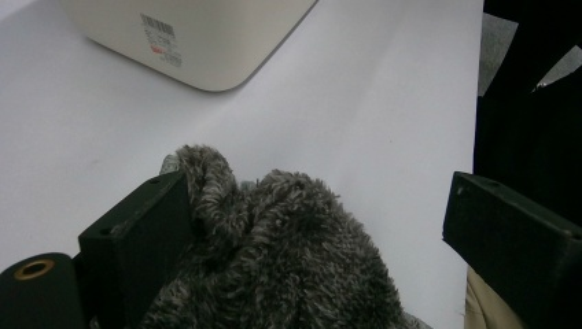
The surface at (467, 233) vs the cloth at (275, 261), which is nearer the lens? The surface at (467, 233)
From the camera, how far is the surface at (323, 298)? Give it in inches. 4.9 in
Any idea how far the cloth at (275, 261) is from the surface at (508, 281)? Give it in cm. 7.2 cm
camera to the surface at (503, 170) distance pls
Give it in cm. 31.5 cm
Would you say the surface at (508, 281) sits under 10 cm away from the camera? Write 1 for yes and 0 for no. 1
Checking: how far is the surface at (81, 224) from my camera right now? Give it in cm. 18.3 cm
